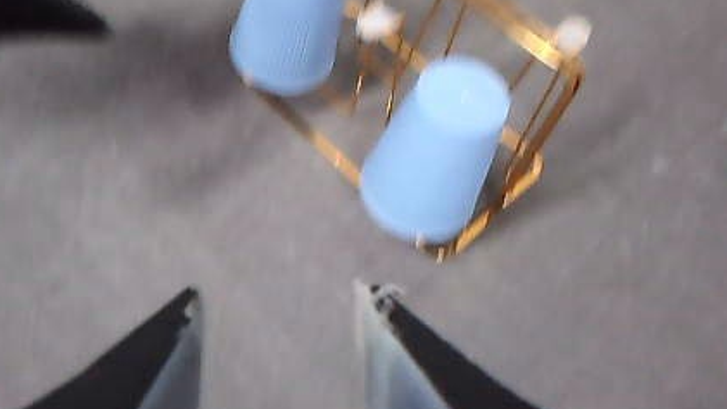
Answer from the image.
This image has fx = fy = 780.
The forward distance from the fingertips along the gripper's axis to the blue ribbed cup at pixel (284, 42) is 407 mm.
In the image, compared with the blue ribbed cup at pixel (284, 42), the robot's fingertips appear lower.
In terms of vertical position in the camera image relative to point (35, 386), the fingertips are further up.
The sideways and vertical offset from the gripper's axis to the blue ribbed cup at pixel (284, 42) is 6 mm to the left and 47 mm down.
